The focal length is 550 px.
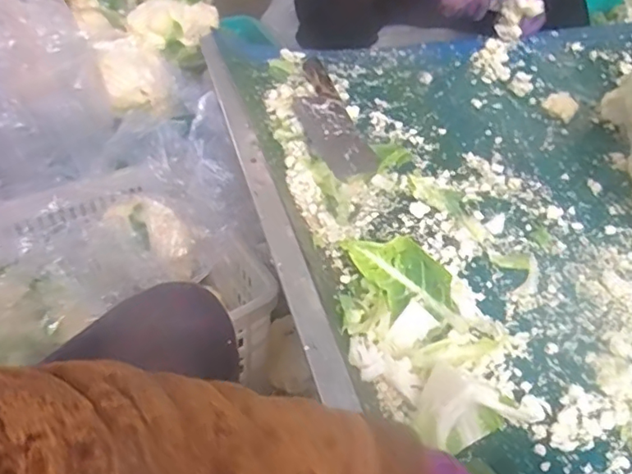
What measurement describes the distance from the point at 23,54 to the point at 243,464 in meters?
0.680

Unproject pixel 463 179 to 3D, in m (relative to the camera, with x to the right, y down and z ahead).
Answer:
(0.204, -0.080, 0.766)

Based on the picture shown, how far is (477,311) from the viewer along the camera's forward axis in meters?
0.604

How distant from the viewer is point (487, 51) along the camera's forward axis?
103.4cm

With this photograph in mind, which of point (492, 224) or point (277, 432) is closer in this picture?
point (277, 432)

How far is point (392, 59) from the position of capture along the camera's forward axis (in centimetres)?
100.4

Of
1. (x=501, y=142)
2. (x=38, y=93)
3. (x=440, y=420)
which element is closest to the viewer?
(x=440, y=420)

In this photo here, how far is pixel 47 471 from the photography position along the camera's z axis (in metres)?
0.217

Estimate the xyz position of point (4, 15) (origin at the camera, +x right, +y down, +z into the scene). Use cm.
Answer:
(-42.2, -30.0, 74.9)

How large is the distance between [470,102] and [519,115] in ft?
0.264

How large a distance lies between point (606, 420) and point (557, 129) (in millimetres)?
503

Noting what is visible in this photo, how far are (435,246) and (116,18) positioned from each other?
854 mm

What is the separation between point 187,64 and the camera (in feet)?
3.343

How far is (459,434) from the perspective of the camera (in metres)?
0.489

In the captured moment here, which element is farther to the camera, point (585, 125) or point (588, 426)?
point (585, 125)

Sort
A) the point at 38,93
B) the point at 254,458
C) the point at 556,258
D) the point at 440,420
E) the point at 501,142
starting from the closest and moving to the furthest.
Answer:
the point at 254,458 < the point at 440,420 < the point at 556,258 < the point at 38,93 < the point at 501,142

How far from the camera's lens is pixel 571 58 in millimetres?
1071

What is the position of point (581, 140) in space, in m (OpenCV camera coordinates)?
(0.416, -0.151, 0.866)

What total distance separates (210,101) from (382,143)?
262mm

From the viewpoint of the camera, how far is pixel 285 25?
3.952ft

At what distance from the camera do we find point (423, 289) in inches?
23.88

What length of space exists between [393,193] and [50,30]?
50.0cm
